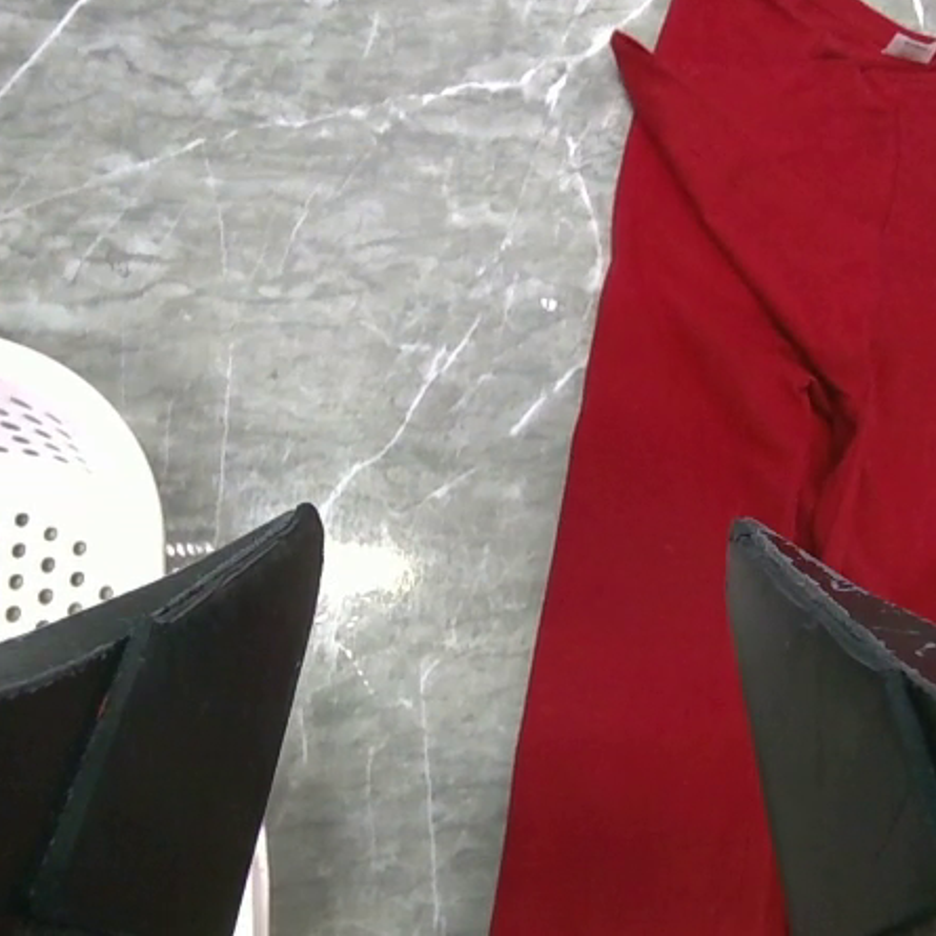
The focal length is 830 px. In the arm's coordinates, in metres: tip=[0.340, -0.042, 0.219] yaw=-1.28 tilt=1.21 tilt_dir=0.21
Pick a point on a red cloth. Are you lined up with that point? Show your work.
Red cloth: at (821, 324)
Going straight down, the gripper lands at: (438, 629)
Error right in the image ≈ 0.179 m
Error up in the image ≈ 0.151 m
Image right, in the arm's axes = (cos(yaw), sin(yaw)) = (cos(-1.28), sin(-1.28)) = (0.287, -0.958)
Image up, in the arm's axes = (-sin(yaw), cos(yaw)) = (0.958, 0.287)
Move = error right × image right + error up × image up = 0.179 × (0.287, -0.958) + 0.151 × (0.958, 0.287) = (0.196, -0.128) m
Goal = tip + move = (0.340, -0.042) + (0.196, -0.128) = (0.536, -0.170) m
Distance to move = √(0.196² + (-0.128)²) = 0.234 m
Lined up (within 0.02 m)? 0.234 ≥ 0.02, so no
